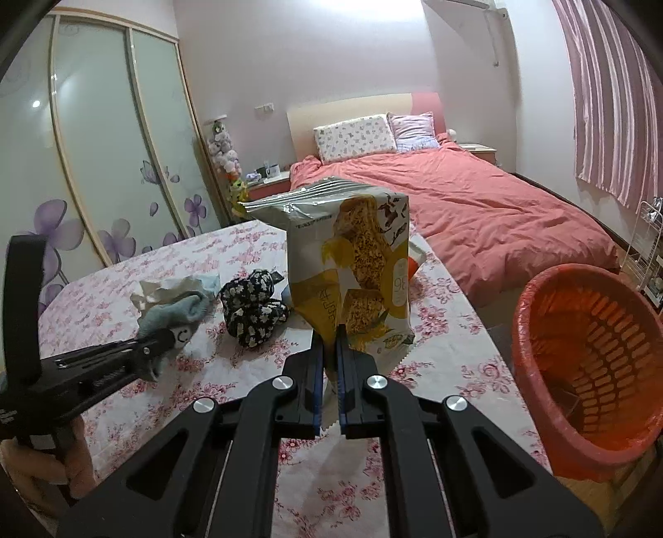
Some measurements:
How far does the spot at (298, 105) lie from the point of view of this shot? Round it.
about 1.94 meters
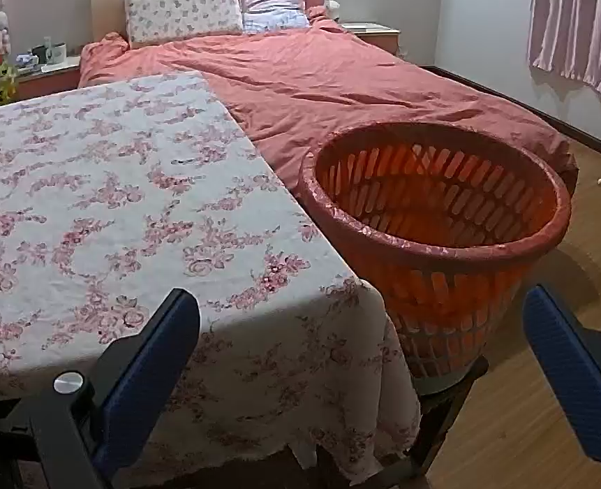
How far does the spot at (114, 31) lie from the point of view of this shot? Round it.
about 2.04 meters
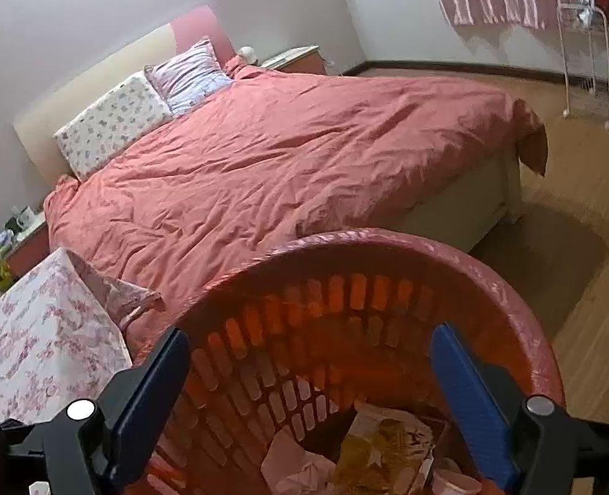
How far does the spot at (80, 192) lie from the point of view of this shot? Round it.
about 1.69 meters
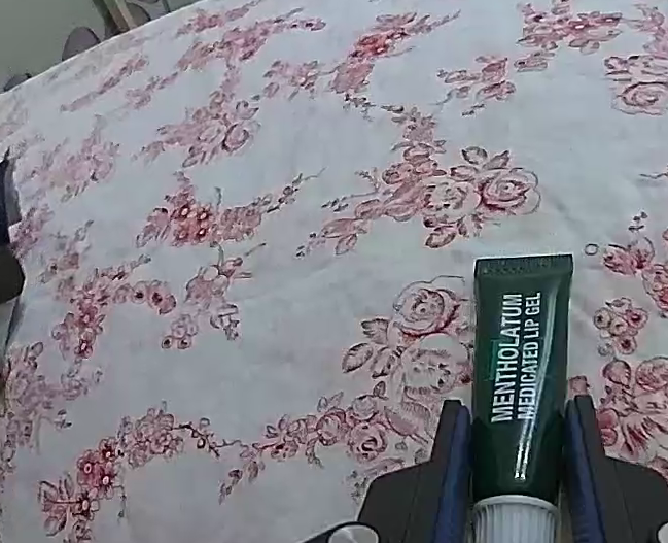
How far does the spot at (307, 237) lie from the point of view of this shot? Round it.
about 0.19 meters
